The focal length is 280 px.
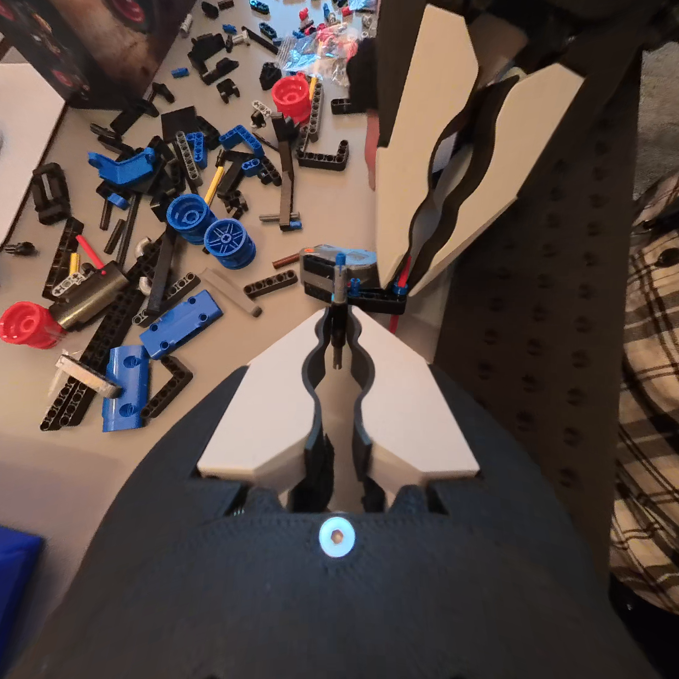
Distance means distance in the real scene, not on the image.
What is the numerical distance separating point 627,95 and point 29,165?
486mm

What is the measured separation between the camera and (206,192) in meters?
0.237

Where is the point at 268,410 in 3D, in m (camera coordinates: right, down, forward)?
(-0.019, 0.019, 0.078)

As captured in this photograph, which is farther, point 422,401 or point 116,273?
point 116,273

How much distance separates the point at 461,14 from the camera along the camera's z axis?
0.321ft

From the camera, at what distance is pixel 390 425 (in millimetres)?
74

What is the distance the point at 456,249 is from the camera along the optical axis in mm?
137

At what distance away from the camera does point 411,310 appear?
19.7 cm

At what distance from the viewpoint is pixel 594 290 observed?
17.0 centimetres

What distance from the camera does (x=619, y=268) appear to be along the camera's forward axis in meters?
0.172

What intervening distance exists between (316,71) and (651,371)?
0.340 m

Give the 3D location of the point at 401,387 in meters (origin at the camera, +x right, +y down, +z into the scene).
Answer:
(0.019, 0.014, 0.086)

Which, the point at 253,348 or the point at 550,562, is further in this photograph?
the point at 253,348

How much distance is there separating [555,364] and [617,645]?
0.148 meters

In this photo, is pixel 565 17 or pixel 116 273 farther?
pixel 116 273

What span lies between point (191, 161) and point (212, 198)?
0.121 feet

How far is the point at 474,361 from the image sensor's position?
6.56 inches

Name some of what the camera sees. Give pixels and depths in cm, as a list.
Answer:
- red wheel hub (25, 325): 20.3 cm
- short black five-hole beam (270, 283): 20.6 cm
- flat blue panel (180, 323): 20.0 cm
- curved blue panel (125, 389): 18.8 cm
- beige tabletop (330, 191): 22.7 cm
- short dark-brown axle (284, 260): 20.9 cm
